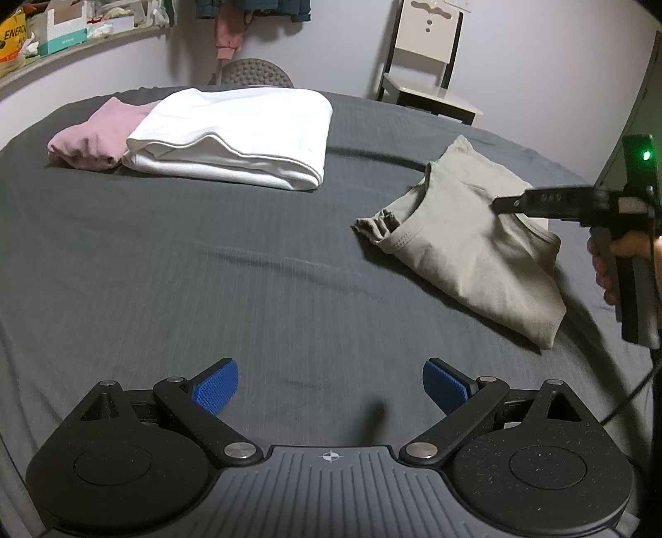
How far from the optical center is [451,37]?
112.3 cm

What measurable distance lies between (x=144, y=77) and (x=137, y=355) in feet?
4.02

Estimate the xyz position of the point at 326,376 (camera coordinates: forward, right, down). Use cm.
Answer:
(17.3, -0.3, 5.0)

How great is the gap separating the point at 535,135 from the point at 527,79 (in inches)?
15.98

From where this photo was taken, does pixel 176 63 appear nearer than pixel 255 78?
Yes

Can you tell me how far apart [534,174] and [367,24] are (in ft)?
4.31

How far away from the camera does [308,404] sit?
0.525 ft

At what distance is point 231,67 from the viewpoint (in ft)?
4.09

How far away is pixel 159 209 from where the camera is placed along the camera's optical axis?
238mm

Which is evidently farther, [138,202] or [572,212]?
[138,202]

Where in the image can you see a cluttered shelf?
[62, 32]

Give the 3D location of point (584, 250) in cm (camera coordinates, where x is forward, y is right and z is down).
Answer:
(35.3, 38.2, -5.9)

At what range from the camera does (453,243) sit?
0.24 metres

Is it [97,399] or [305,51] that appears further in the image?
[305,51]

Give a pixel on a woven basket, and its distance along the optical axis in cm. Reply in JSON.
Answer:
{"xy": [257, 74], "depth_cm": 129.7}

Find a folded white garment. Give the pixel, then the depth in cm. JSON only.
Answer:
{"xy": [240, 132], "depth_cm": 27.5}

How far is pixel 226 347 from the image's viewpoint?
0.17 meters

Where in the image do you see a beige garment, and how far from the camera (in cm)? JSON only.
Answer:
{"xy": [467, 244], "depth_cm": 24.9}

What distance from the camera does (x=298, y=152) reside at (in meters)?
0.28

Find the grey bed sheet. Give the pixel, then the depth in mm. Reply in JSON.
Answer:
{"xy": [248, 269], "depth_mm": 213}

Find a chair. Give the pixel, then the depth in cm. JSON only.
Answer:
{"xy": [429, 90], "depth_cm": 116.6}

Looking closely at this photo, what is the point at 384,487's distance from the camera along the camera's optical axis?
0.05 metres

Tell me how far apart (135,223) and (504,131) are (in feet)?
6.75
